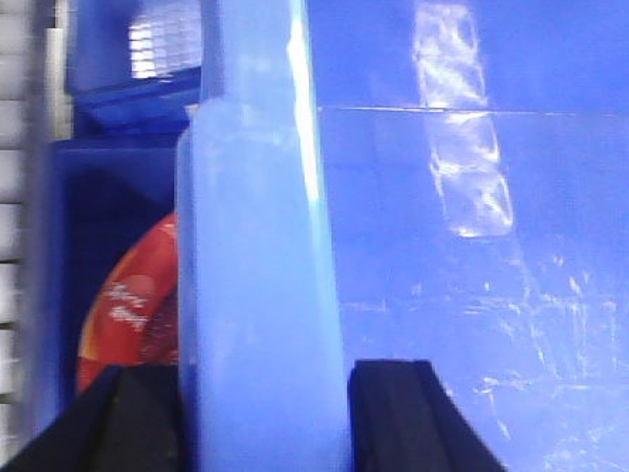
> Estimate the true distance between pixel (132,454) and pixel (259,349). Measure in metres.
approximately 0.02 metres
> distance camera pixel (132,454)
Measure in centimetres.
approximately 8 centimetres
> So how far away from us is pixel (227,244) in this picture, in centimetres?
approximately 10 centimetres
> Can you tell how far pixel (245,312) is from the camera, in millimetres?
approximately 95 millimetres
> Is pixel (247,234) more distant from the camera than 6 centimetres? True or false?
true
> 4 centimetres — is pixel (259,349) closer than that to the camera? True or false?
false
